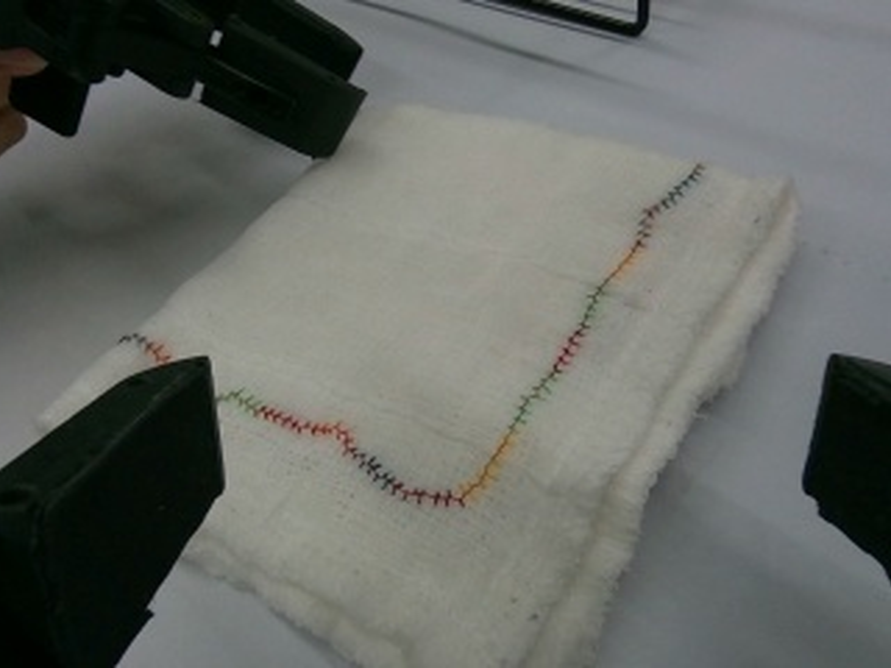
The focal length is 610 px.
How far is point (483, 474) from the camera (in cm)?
12.6
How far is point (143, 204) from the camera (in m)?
0.221
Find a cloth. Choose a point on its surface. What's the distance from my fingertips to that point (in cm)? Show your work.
Where the fingertips would meet: pixel (503, 368), depth: about 11.2 cm
Cloth: pixel (471, 321), depth: about 14.6 cm
Ahead = object depth - fingertip depth = 14.6 - 11.2 = 3.4 cm
Right of the fingertips: about -0.5 cm
Down from the fingertips: about -0.9 cm
Total distance = sqrt(ahead^2 + right^2 + down^2) = sqrt(3.4^2 + (-0.5)^2 + (-0.9)^2) = 3.6 cm
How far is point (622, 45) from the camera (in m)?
0.220
